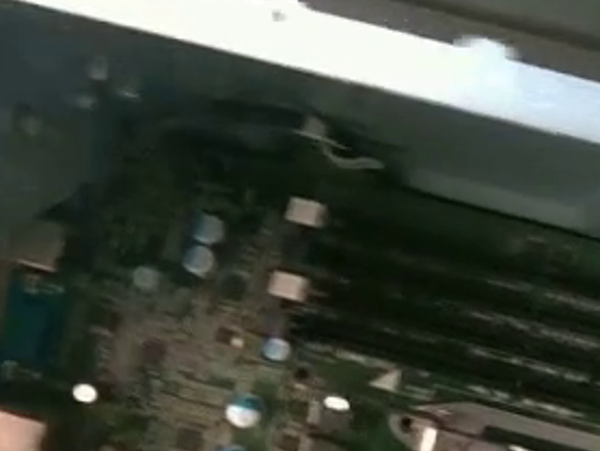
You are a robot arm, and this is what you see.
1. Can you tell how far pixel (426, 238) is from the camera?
Roughly 24.0 centimetres
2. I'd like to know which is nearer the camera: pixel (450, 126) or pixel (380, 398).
Pixel (450, 126)
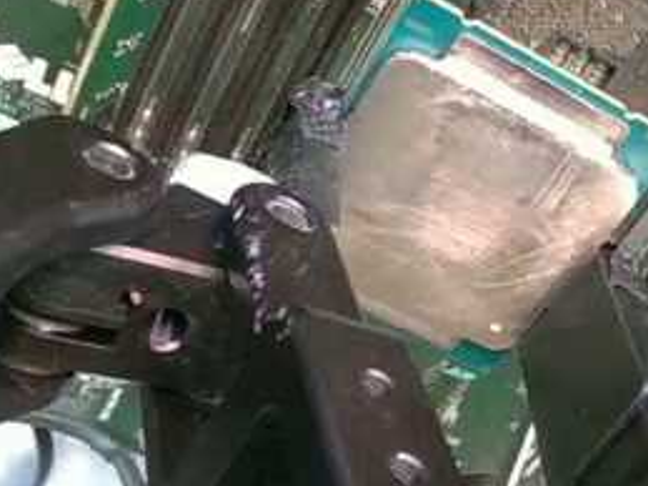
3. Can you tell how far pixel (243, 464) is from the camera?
Roughly 9.1 centimetres
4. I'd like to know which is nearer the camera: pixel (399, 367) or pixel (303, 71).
Pixel (399, 367)
